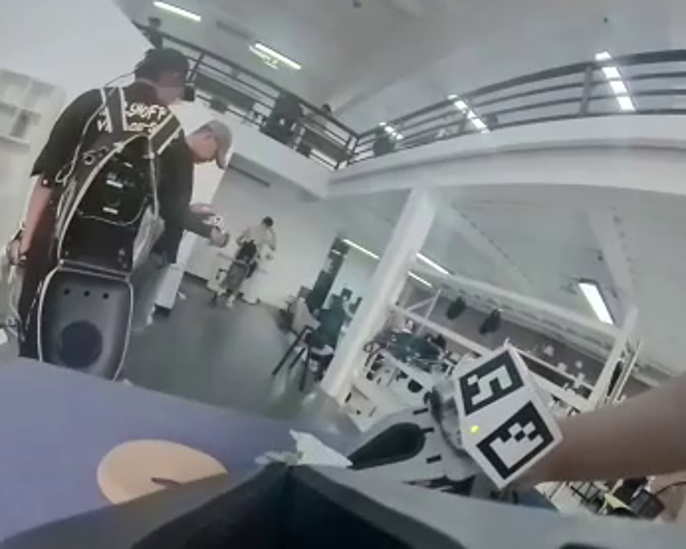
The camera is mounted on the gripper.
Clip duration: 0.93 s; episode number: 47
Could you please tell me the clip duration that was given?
0.93 s
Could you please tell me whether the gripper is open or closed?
It isn't clear from this view.
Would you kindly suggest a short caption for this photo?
Tilted wrist-camera view of a busy workspace
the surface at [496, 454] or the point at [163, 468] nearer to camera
the surface at [496, 454]
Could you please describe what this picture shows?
A tilted view of a bright indoor workspace with an upper-level railing, a few people standing at the left, one of them wearing a backpack-like device, and an arm with a cube of black-and-white markers near a table in the foreground.
